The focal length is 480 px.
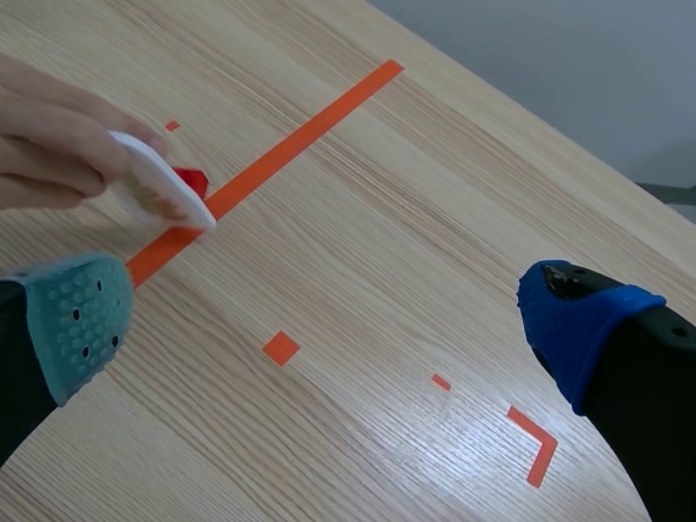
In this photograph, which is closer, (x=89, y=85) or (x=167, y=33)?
(x=89, y=85)

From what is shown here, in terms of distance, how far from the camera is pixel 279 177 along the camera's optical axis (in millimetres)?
410

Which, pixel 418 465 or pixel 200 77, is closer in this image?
pixel 418 465

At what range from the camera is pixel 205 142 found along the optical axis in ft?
1.35

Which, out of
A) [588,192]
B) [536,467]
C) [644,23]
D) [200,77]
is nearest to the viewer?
[536,467]

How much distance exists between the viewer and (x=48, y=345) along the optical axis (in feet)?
0.28

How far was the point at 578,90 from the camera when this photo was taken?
115.7 centimetres

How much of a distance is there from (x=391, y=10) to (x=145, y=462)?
0.96 meters

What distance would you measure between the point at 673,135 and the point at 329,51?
1234mm

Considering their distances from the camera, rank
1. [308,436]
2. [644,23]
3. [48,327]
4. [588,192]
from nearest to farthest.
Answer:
[48,327]
[308,436]
[588,192]
[644,23]

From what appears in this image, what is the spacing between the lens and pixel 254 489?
0.29 m

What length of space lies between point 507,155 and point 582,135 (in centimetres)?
98.7

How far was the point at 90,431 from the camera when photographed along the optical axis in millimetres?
290

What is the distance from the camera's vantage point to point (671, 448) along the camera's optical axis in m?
0.07

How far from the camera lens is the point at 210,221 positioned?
0.35m

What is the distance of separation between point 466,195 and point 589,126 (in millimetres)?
1036

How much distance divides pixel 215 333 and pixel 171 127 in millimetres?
190

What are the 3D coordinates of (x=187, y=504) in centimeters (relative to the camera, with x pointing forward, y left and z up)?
(28.2, 9.5, -14.3)

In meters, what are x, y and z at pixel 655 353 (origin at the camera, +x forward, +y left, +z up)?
(0.075, -0.050, -0.015)

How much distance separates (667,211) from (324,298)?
1.296 ft

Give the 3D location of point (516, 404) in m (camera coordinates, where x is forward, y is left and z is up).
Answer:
(0.356, -0.128, -0.109)

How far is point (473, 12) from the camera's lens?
973 mm

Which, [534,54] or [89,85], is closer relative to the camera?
[89,85]
